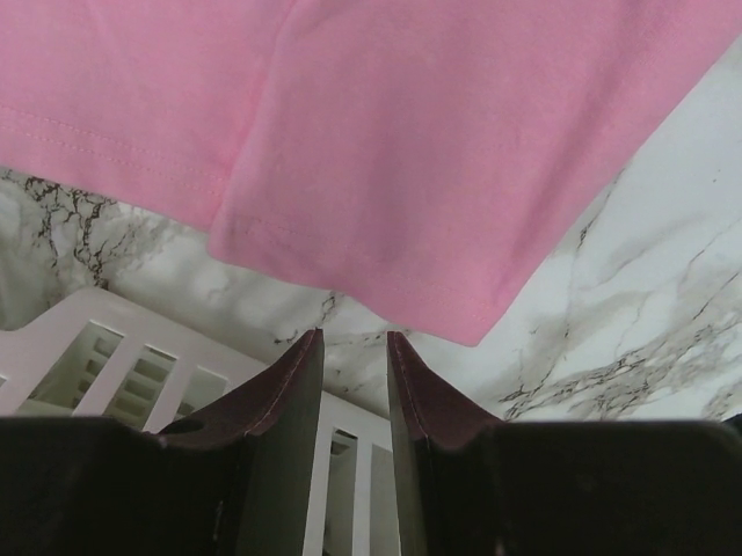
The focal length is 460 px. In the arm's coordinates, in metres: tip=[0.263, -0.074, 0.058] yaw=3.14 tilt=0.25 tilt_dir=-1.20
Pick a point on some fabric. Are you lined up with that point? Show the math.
Fabric: pixel (392, 153)
Going straight down, the gripper lands at: (369, 261)
Offset right in the image ≈ 0.009 m
Offset up in the image ≈ 0.046 m
Image right, in the arm's axes = (cos(yaw), sin(yaw)) = (cos(3.14), sin(3.14)) = (-1.000, 0.002)
Image up, in the arm's axes = (-sin(yaw), cos(yaw)) = (-0.002, -1.000)
Move = offset right × image right + offset up × image up = 0.009 × (-1.000, 0.002) + 0.046 × (-0.002, -1.000) = (-0.009, -0.046) m
New position = tip + move = (0.263, -0.074) + (-0.009, -0.046) = (0.254, -0.120) m
Distance to move = √((-0.009)² + (-0.046)²) = 0.047 m
Lined up (within 0.02 m)? 0.047 ≥ 0.02, so no
